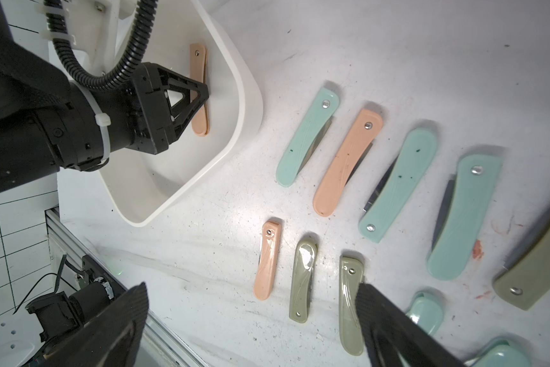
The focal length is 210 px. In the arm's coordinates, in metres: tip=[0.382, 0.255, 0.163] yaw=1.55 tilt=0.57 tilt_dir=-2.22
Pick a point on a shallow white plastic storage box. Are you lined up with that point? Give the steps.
Shallow white plastic storage box: at (245, 93)
Spot straight below the gripper: (314, 211)
Offset right in the picture ≈ -0.048 m
Offset up in the picture ≈ 0.101 m
Picture right, in the arm's axes = (cos(yaw), sin(yaw)) = (cos(1.55), sin(1.55)) = (0.021, 1.000)
Picture up, in the arm's axes = (-sin(yaw), cos(yaw)) = (-1.000, 0.021)
Move = offset right · picture right + offset up · picture up = -0.048 · (0.021, 1.000) + 0.101 · (-1.000, 0.021) = (-0.102, -0.046) m
Target = tip + move = (0.382, 0.255) + (-0.102, -0.046) = (0.280, 0.209) m
Distance to move = √((-0.102)² + (-0.046)²) = 0.112 m
Lined up (within 0.02 m)? 0.112 ≥ 0.02, so no
